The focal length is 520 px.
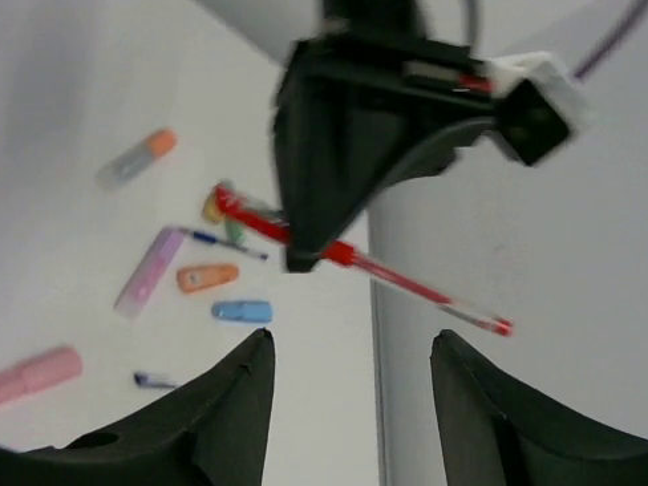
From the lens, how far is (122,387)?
0.504 meters

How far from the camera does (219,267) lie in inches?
24.79

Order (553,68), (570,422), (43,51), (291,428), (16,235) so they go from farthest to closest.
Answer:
(291,428)
(43,51)
(16,235)
(553,68)
(570,422)

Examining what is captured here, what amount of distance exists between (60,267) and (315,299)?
13.70 inches

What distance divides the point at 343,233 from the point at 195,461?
15.4 cm

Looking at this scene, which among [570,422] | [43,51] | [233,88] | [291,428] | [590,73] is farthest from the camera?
[590,73]

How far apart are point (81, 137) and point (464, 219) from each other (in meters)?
0.585

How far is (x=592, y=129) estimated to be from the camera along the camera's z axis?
0.781 metres

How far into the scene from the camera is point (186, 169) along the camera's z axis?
65.0cm

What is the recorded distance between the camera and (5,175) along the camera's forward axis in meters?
0.489

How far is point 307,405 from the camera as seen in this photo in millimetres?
674

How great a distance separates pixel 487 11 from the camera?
874 mm

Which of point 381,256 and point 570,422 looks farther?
point 381,256

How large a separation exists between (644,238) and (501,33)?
0.449 m

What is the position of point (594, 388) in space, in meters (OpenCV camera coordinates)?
(0.354, 0.190, 0.649)

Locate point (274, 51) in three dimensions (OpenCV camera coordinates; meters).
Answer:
(-0.087, -0.341, 0.956)

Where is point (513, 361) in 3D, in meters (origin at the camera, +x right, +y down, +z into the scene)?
(0.275, 0.173, 0.734)

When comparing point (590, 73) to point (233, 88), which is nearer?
point (233, 88)

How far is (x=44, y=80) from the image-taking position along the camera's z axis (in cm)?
54.8

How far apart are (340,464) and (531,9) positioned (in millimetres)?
784

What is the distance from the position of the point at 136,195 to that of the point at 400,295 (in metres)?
0.482

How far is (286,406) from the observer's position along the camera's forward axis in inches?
25.47
